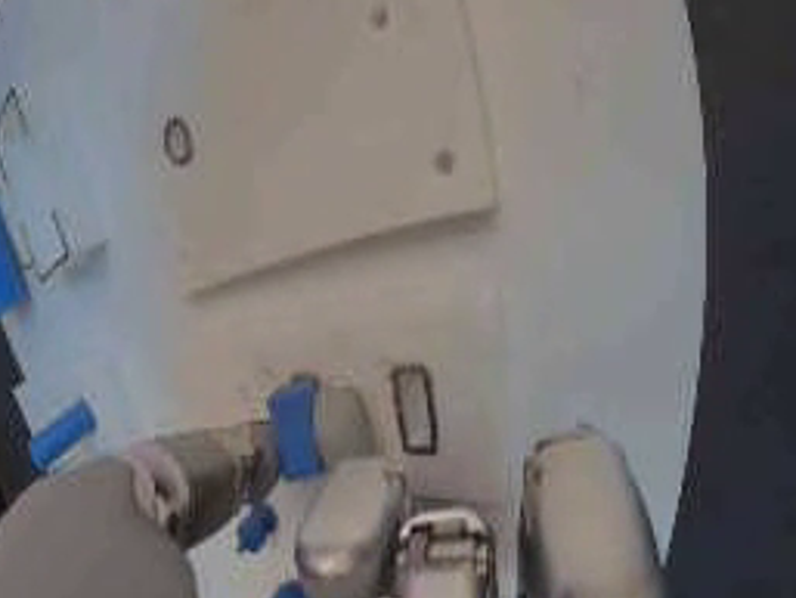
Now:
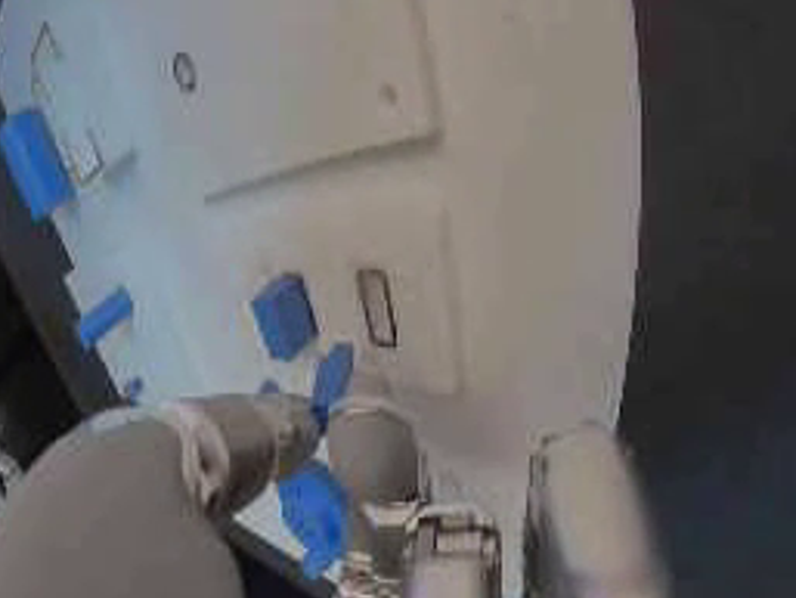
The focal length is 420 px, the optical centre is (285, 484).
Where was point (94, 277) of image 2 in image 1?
[49, 389]
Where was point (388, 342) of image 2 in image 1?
[426, 448]
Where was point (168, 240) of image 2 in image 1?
[143, 344]
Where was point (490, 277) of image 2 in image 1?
[545, 366]
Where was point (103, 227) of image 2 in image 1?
[64, 331]
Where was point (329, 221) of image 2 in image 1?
[357, 313]
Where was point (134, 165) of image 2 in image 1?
[107, 256]
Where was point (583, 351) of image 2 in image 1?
[641, 434]
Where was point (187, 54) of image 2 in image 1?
[183, 121]
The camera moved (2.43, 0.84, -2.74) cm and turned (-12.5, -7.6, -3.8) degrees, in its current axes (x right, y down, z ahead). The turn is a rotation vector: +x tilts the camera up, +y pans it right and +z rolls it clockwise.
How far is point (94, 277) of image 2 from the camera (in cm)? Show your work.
In image 1: (49, 389)
Lens distortion: too large to triangulate
Estimated depth ~ 28.5 cm
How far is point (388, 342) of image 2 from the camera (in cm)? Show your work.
In image 1: (426, 448)
Lens distortion: too large to triangulate
Estimated depth ~ 14.1 cm
